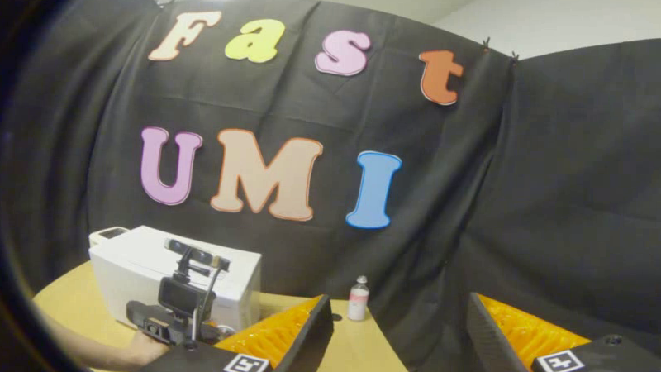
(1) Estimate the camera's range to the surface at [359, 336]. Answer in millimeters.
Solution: 705 millimeters
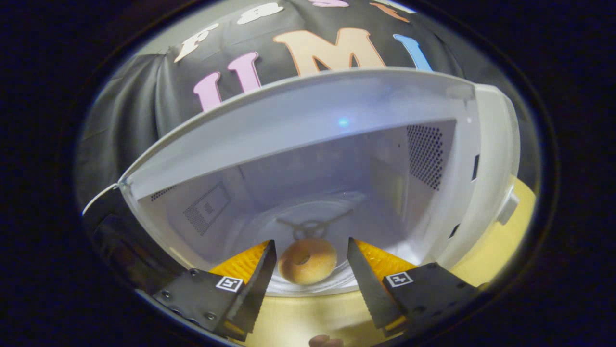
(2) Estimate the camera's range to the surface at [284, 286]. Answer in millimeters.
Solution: 140 millimeters
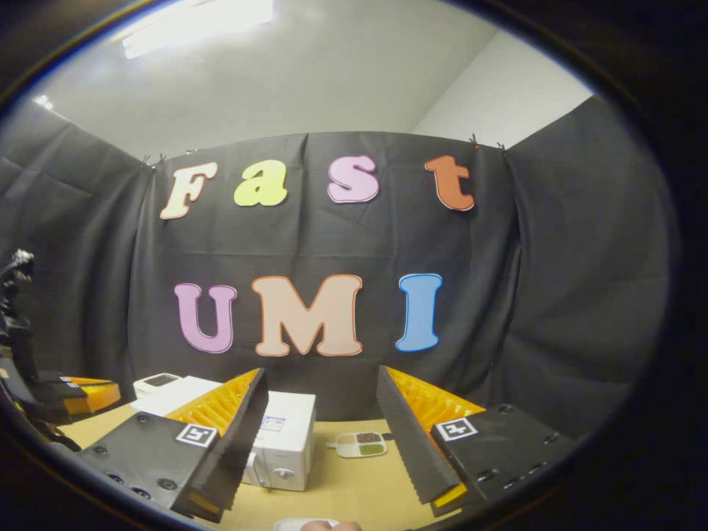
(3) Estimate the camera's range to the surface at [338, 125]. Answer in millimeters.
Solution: 1913 millimeters
